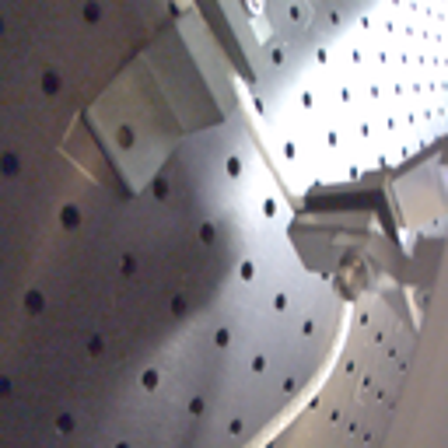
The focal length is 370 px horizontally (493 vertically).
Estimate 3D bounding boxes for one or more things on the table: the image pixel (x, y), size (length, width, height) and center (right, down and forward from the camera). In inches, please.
metal bracket: [176, 85], [1.5, 1.2, 1.1], [-0.9, -1.2, 4.7] in

